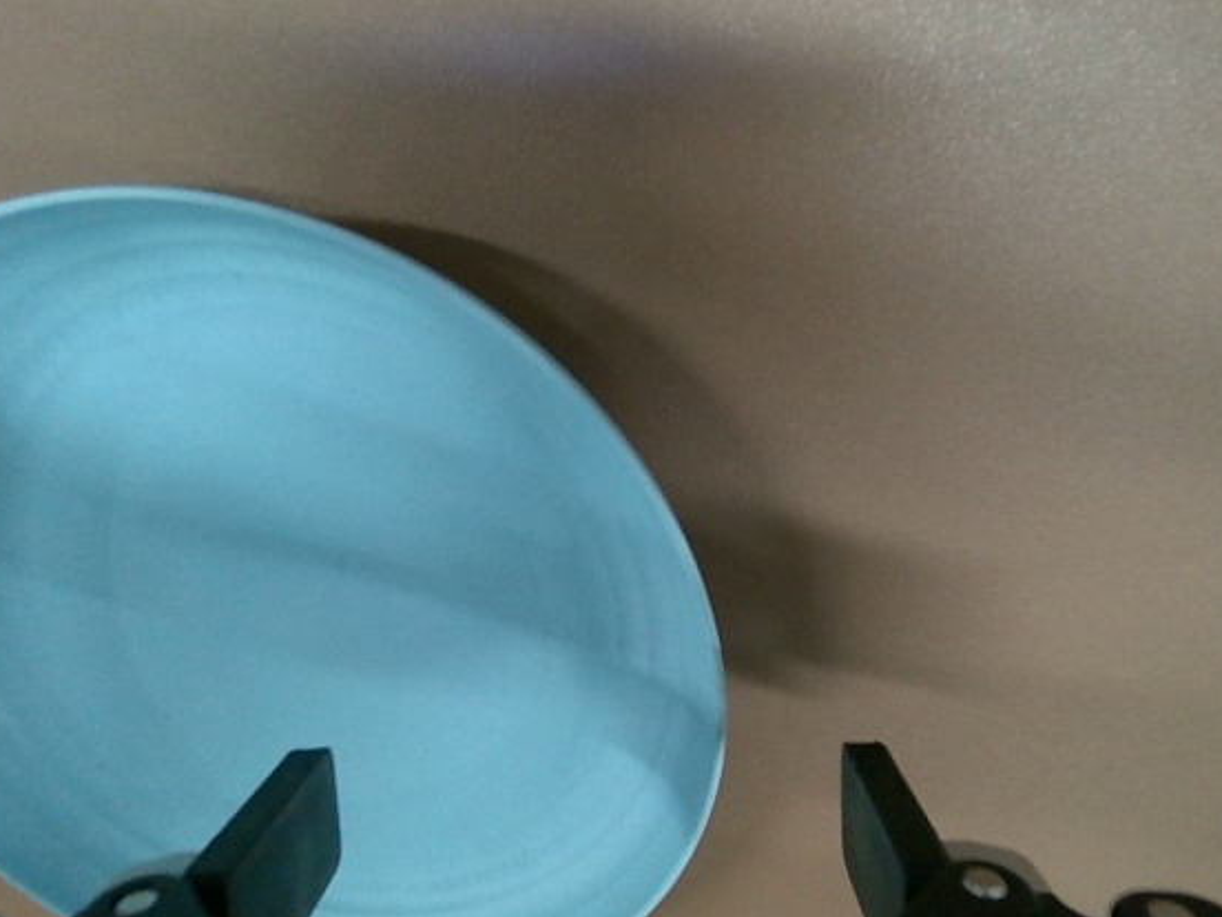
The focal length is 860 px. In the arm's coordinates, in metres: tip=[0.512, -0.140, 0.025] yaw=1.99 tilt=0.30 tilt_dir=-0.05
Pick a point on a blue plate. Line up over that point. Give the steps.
Blue plate: at (273, 501)
Going straight down, the gripper lands at: (615, 671)
Offset right in the picture: about -0.074 m
Offset up in the picture: about 0.037 m
Picture right, in the arm's axes = (cos(yaw), sin(yaw)) = (cos(1.99), sin(1.99)) = (-0.407, 0.913)
Picture up, in the arm's axes = (-sin(yaw), cos(yaw)) = (-0.913, -0.407)
Move = offset right * picture right + offset up * picture up = -0.074 * (-0.407, 0.913) + 0.037 * (-0.913, -0.407) = (-0.004, -0.083) m
Target = tip + move = (0.512, -0.140) + (-0.004, -0.083) = (0.508, -0.223) m
Distance to move = sqrt((-0.004)^2 + (-0.083)^2) = 0.083 m
Lined up before the move (within 0.02 m)? 0.083 >= 0.02, so no
